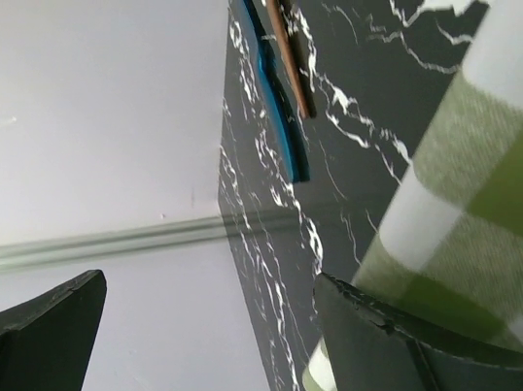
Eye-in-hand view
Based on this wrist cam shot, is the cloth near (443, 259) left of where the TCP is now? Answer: No
